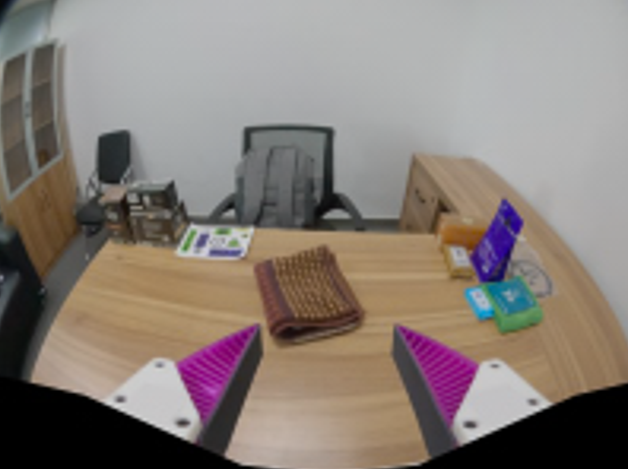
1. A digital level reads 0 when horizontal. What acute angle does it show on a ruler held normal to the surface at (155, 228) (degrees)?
4 deg.
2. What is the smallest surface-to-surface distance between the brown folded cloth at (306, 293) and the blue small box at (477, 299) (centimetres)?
24.4 cm.
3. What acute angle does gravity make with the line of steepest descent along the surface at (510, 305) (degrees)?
87 deg.
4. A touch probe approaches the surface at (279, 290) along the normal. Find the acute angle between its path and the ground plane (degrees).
77 deg.
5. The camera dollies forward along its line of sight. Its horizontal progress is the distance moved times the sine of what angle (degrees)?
54 deg.
